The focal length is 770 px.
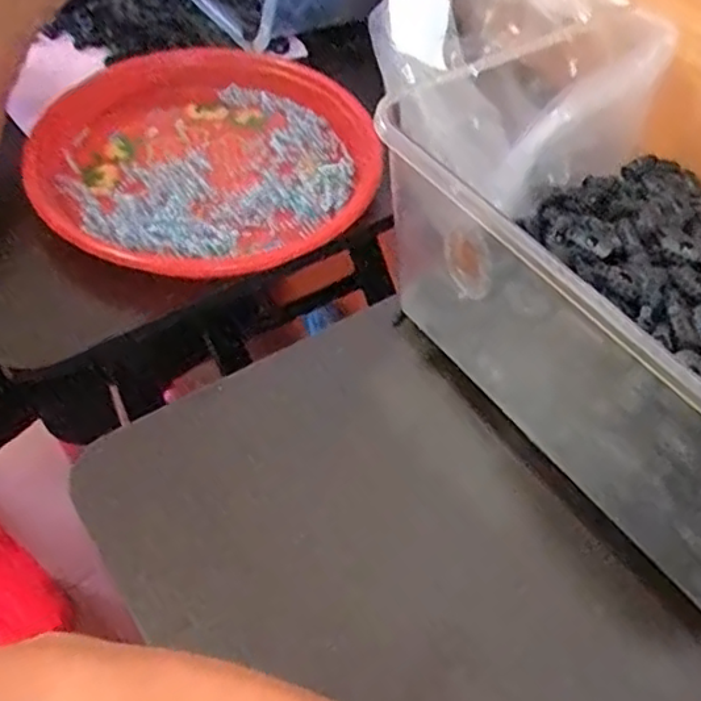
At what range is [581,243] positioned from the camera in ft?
1.46

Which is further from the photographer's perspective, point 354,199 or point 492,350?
point 354,199

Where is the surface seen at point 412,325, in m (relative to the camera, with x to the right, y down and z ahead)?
(0.039, -0.016, 0.483)

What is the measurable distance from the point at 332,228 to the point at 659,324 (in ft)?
0.70

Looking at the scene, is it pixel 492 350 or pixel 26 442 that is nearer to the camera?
pixel 492 350

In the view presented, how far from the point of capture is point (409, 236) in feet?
1.75

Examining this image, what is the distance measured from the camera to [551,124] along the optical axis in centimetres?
48.7

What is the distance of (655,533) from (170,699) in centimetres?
22.8

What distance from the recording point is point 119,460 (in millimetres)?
439

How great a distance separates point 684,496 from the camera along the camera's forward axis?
0.35 metres

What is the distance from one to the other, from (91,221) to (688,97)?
0.43m

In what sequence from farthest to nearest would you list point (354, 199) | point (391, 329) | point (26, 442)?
point (26, 442)
point (354, 199)
point (391, 329)

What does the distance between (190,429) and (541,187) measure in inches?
10.74

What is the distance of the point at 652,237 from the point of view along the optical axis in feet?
1.43

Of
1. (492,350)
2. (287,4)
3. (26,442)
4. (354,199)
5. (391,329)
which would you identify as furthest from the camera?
(26,442)

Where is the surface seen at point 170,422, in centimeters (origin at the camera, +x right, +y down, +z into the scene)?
(-10.3, 4.1, 43.8)

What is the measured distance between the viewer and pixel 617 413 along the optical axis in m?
0.36

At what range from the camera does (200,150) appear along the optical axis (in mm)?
557

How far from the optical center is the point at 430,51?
1.933 ft

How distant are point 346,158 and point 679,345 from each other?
0.29 m

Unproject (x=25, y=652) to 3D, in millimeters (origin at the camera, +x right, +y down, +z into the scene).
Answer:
(-123, 114, 289)

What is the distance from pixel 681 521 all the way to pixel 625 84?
29.9cm
